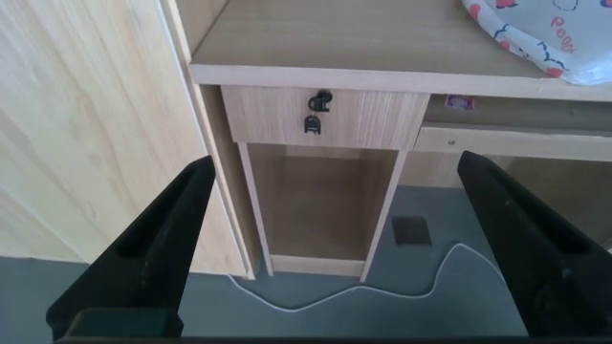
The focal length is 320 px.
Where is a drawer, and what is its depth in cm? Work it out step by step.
Pixel: (373, 118)
Endpoints: (227, 113), (420, 121)
Apparent span = √((420 − 227)² + (121 − 113)²) = 193 px
Physical span ≈ 28.4 cm
Distance from the camera = focal length × physical span / apparent span = 320 × 28.4 / 193 = 47.1 cm
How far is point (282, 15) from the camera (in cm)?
49.5
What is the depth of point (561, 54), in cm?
36.0
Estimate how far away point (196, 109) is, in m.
0.457
